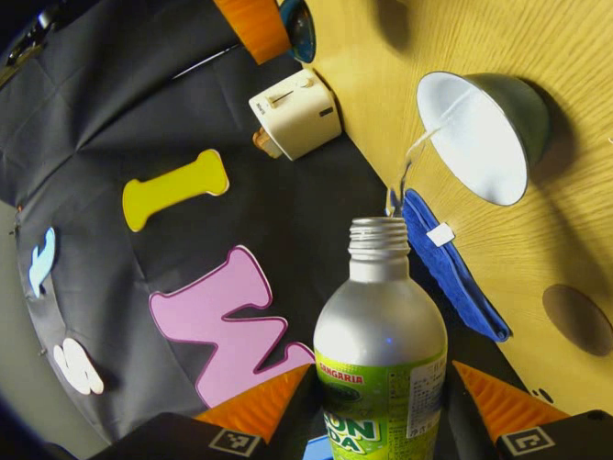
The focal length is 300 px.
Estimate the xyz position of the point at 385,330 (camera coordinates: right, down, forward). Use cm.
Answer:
(2.8, 4.2, 9.9)

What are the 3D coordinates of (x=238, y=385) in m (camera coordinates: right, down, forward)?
(-0.172, 0.375, 0.552)

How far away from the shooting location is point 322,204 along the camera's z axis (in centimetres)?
67.1

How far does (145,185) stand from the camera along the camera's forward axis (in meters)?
0.69

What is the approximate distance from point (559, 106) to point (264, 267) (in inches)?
24.63

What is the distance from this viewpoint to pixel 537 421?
5.4 cm

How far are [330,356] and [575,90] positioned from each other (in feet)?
0.59

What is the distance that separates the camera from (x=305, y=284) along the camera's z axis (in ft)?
2.04

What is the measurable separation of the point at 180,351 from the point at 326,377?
0.64 m

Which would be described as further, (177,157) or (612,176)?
(177,157)

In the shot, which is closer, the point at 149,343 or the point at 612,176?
the point at 612,176

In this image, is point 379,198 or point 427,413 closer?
point 427,413

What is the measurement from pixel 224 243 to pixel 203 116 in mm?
359

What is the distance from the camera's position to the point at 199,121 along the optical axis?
661mm

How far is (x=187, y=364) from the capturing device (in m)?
0.59

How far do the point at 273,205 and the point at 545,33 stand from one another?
64.7cm

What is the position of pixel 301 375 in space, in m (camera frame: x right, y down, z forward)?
(-0.006, 0.075, 0.119)

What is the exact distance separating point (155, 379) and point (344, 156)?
0.81 meters

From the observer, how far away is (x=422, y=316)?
0.338 ft

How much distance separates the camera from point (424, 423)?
96 mm

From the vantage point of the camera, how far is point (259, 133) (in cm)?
67.7
